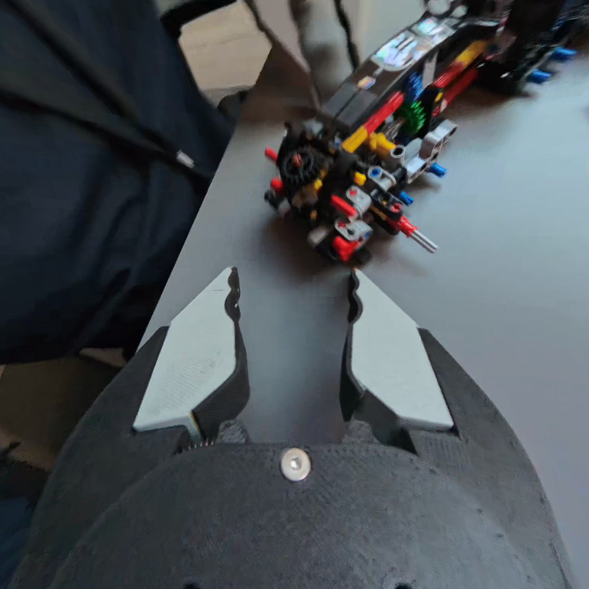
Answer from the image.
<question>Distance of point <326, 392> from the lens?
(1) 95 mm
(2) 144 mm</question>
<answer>2</answer>
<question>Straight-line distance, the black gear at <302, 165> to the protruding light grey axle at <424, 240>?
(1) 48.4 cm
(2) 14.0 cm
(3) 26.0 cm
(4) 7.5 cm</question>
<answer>4</answer>
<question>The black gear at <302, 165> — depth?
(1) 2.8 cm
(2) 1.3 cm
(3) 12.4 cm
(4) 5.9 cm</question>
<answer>3</answer>
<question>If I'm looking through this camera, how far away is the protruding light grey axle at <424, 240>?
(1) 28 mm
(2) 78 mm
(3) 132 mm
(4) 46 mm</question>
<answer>3</answer>
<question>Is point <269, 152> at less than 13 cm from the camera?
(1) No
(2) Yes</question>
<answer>1</answer>
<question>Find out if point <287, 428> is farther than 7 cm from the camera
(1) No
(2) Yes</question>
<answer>2</answer>
